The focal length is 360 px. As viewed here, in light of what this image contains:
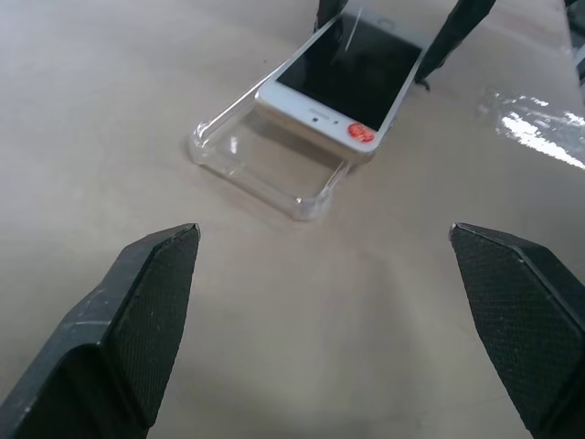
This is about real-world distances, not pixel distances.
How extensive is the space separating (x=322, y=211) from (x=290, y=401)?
0.222 ft

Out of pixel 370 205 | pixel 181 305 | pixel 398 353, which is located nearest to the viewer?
pixel 181 305

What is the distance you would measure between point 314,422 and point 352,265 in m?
0.052

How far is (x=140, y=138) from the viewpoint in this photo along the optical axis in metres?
0.135

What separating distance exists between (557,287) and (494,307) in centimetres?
1.9

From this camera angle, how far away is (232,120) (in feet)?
0.502

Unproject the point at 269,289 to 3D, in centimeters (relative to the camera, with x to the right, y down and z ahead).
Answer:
(-0.7, 2.2, 11.4)

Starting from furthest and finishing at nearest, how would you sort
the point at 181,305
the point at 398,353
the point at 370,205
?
1. the point at 370,205
2. the point at 398,353
3. the point at 181,305

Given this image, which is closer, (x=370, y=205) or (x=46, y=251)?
(x=46, y=251)

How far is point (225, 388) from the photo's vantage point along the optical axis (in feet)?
0.301

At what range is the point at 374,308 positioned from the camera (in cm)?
11.8

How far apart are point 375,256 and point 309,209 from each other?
1.16 inches

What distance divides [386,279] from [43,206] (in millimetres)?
114

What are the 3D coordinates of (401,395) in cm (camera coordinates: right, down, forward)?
(3.2, 5.1, 10.4)

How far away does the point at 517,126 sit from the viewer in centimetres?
20.5

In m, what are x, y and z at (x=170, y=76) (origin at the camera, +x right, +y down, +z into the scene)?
(-0.053, -0.063, 0.156)

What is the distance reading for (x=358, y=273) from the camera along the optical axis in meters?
0.126

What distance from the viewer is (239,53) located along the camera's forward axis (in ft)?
0.587

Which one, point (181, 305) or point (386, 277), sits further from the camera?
point (386, 277)

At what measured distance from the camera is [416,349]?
112 millimetres

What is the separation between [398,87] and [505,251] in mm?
120

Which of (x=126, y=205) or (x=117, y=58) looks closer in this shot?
(x=126, y=205)

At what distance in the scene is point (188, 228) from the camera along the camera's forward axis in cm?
9.1
